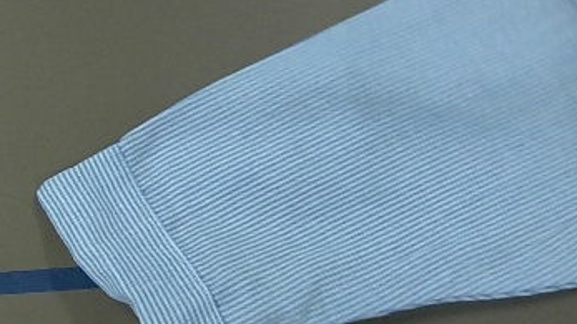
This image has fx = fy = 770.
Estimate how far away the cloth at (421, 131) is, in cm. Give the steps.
Real size ~ 14.9 cm
Endpoints: (366, 12), (498, 299)
Size in the image = sqrt((498 - 366)**2 + (299 - 12)**2) = 316 px
Distance from the camera = focal length * real size / size in the image = 770 * 14.9 / 316 = 36.3 cm
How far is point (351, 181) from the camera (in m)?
0.362
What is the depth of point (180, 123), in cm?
36.4
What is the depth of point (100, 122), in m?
0.363
